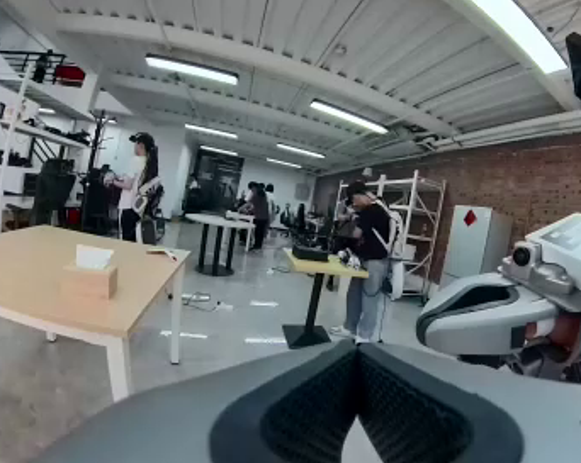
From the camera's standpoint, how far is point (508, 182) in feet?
7.982

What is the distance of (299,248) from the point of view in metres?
2.062

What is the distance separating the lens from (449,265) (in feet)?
8.635

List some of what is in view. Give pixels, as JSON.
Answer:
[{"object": "tissue box", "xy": [92, 275]}]

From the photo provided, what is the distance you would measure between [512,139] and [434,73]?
1297 millimetres

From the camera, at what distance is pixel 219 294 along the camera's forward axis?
3.024 m

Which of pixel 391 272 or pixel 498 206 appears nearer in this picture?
pixel 391 272

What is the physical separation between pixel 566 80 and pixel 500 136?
1049 millimetres

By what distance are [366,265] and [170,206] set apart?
5.755m

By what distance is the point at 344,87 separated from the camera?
2.901m

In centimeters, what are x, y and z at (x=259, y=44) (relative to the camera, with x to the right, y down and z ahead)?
(-45.1, -212.7, 259.7)

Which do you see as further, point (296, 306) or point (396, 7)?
point (296, 306)

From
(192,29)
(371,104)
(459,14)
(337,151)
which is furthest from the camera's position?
(337,151)

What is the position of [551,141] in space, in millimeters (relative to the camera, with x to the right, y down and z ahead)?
(2905, -1040, 1868)

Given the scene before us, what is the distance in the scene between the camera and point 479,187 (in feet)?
9.476

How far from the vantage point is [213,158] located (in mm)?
6341

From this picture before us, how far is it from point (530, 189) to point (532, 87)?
1.191 metres

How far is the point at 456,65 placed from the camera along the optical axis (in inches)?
76.54
